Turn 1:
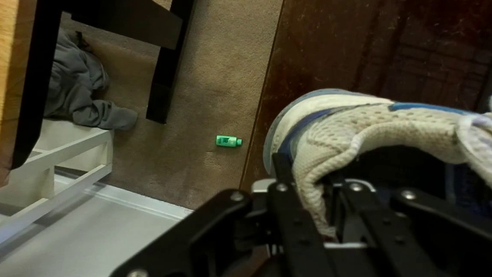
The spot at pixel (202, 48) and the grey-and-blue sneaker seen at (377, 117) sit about 112.1cm from each other.
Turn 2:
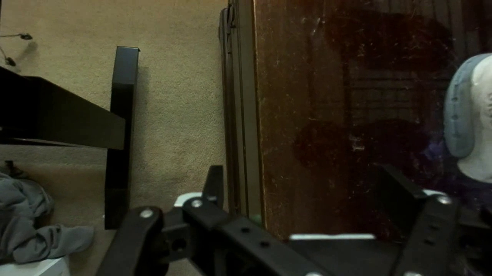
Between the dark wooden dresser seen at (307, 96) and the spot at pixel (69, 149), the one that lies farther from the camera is the spot at pixel (69, 149).
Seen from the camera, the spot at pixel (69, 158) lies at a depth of 103.7cm.
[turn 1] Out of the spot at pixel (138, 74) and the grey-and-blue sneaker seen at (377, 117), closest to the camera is the grey-and-blue sneaker seen at (377, 117).
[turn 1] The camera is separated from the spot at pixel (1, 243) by 79.7cm.
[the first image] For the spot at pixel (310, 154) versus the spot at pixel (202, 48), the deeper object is the spot at pixel (202, 48).
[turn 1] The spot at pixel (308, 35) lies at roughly 39.0cm from the camera.
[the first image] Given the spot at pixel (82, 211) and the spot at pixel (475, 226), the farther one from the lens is the spot at pixel (82, 211).
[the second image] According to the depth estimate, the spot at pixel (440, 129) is 36.0cm from the camera.
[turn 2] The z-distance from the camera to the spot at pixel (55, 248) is 95.7cm.
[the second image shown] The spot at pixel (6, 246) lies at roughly 92.0cm from the camera.
